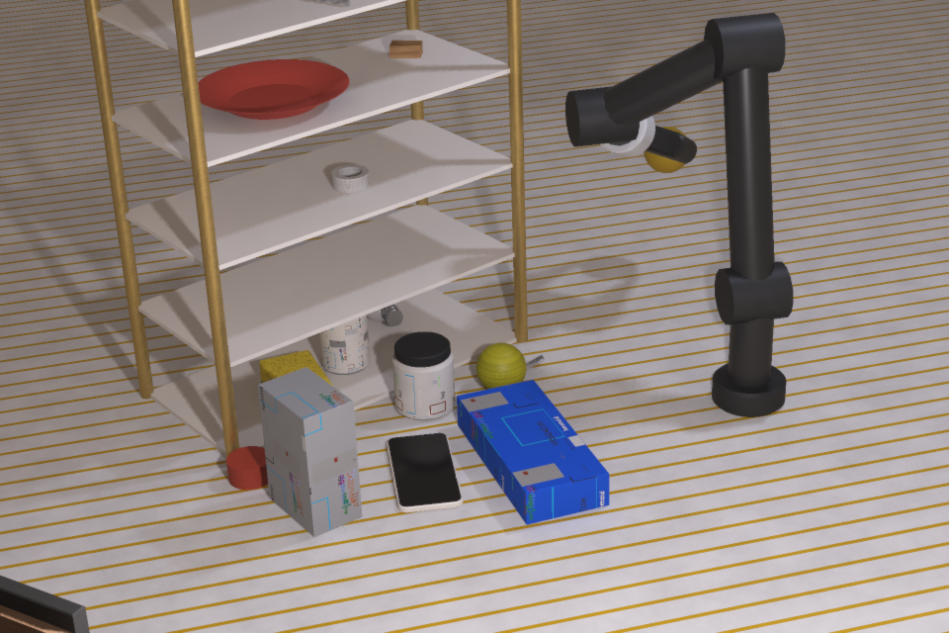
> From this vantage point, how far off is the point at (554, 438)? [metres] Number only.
2.08
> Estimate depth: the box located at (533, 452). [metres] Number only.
2.06
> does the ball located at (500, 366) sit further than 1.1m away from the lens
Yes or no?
yes
